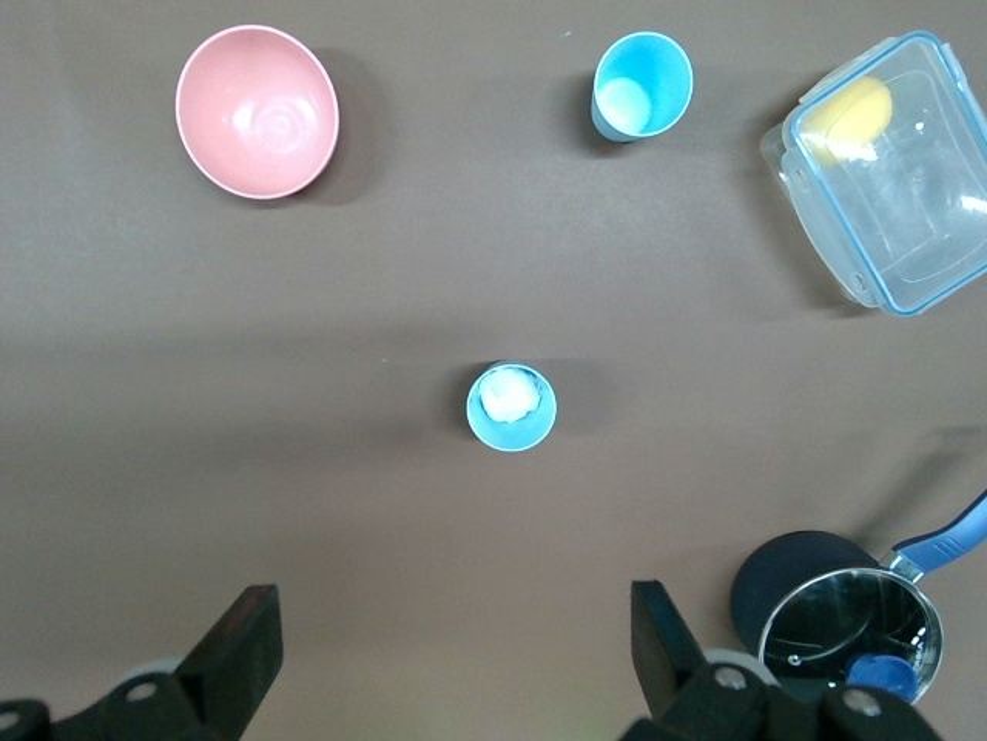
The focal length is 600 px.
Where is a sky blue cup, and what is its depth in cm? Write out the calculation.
Location: (518, 436)
Opposite edges: (480, 439), (542, 376)
Span in the image = √((542 - 480)² + (439 - 376)²) = 88 px
Physical span ≈ 8.3 cm
Depth = focal length · physical span / span in the image = 600 · 8.3 / 88 = 56.6 cm
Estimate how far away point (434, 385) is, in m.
0.589
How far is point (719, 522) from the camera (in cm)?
61.7
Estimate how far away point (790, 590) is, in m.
0.546
